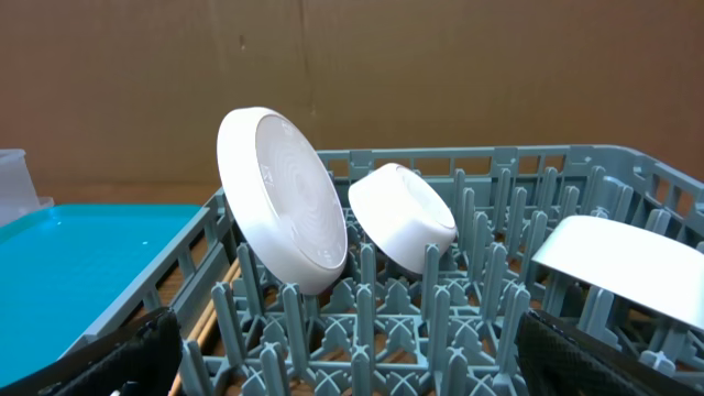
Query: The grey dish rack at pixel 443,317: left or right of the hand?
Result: right
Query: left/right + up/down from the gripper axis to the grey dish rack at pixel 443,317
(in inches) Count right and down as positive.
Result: 2.6, 4.2
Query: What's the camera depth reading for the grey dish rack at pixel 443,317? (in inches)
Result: 9.7
